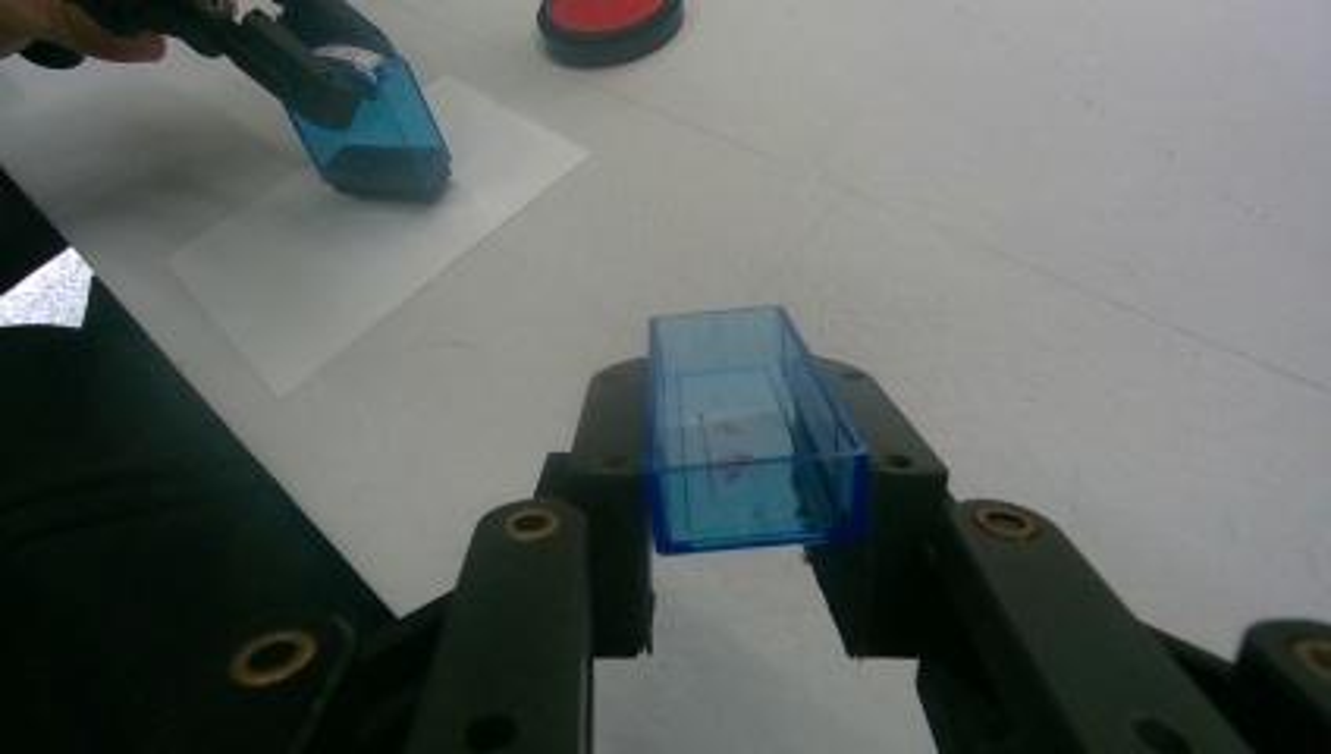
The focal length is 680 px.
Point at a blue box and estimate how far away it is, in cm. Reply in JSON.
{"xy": [754, 466], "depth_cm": 7.7}
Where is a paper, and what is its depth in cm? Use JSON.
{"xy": [302, 271], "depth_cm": 26.5}
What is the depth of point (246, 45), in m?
0.219
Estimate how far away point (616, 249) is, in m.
0.246
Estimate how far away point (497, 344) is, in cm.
23.1
